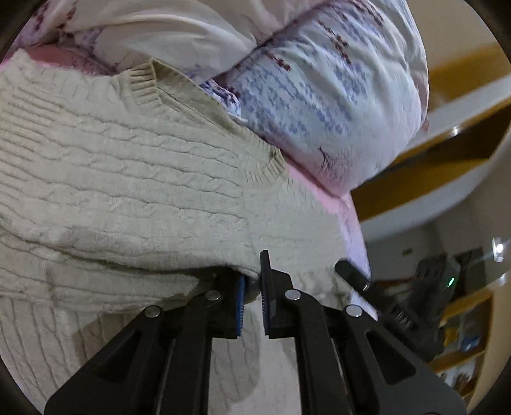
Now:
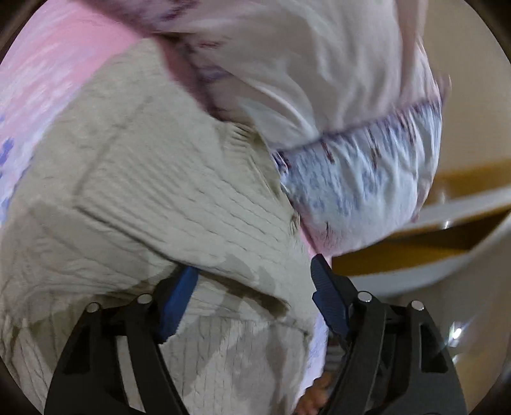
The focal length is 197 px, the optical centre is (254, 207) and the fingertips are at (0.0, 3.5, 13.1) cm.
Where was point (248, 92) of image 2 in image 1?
[126, 31]
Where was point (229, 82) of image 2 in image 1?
[106, 34]
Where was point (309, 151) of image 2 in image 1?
[254, 68]
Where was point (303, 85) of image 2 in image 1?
out of view
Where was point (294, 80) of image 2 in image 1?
out of view
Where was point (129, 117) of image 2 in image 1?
out of view
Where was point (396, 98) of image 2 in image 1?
out of view
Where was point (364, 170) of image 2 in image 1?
[335, 66]
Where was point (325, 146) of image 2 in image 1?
[272, 55]
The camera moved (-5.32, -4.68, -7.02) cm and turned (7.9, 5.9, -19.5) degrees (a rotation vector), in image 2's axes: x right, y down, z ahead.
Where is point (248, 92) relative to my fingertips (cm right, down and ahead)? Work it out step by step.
In image 1: (126, 31)
Lens distortion: too large to triangulate
Depth by eye ≈ 16.2 cm
Right of the camera ≈ -0.5 cm
Down from the camera ≈ -10.7 cm
From the fingertips = (right, down, depth) - fingertips = (-0.5, -10.7, 16.2) - (0.0, 3.5, 13.1) = (-0.5, -14.2, 3.1) cm
Between the fingers? no
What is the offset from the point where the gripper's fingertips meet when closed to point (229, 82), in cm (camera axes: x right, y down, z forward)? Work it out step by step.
In image 1: (106, 34)
Lens distortion: too large to triangulate
Depth by eye ≈ 15.5 cm
Right of the camera ≈ -2.3 cm
Down from the camera ≈ -11.6 cm
From the fingertips = (right, down, depth) - fingertips = (-2.3, -11.6, 15.5) - (0.0, 3.5, 13.1) = (-2.3, -15.1, 2.4) cm
Between the fingers? no
